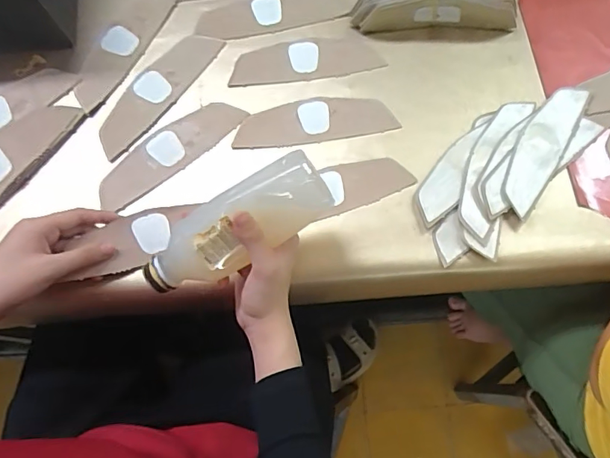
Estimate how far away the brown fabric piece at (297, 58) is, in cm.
55.2
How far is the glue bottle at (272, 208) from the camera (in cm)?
40.6
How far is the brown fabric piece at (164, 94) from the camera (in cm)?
53.2
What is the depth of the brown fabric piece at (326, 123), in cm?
53.2
